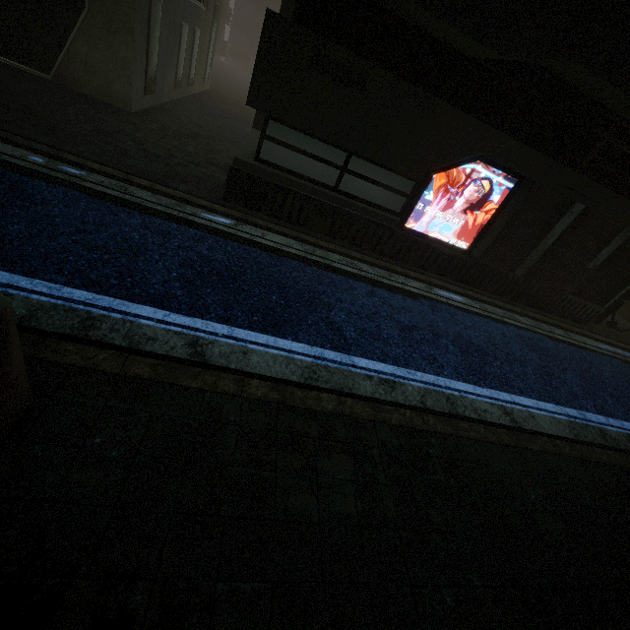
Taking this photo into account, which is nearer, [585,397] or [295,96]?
[295,96]

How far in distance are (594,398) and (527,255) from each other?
3940 millimetres

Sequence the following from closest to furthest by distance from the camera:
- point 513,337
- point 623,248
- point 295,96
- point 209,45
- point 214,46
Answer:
point 295,96 → point 513,337 → point 623,248 → point 209,45 → point 214,46

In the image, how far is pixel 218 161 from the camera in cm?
931

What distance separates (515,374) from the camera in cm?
633

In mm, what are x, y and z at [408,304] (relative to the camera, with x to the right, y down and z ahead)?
(2043, -227, 6918)

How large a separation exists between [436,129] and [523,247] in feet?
13.7

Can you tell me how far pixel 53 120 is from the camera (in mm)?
7180

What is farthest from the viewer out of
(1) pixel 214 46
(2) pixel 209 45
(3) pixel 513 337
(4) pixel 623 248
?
(1) pixel 214 46

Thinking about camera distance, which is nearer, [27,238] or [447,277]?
[27,238]

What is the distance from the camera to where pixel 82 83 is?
367 inches

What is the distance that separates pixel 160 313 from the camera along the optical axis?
4.03 metres

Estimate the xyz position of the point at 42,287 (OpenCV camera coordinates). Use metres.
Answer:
(-3.16, -0.31, 3.65)

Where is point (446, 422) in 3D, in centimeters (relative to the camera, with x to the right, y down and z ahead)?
(186, 152, 445)

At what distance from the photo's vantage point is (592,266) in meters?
9.09

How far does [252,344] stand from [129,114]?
31.7 ft

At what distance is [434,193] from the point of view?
24.8ft

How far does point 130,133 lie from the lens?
8391 millimetres

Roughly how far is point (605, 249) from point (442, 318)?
19.1ft

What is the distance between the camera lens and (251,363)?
398 centimetres

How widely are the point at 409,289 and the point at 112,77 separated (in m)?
10.6

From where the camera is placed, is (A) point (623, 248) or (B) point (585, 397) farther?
(A) point (623, 248)

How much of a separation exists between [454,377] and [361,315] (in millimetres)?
1914
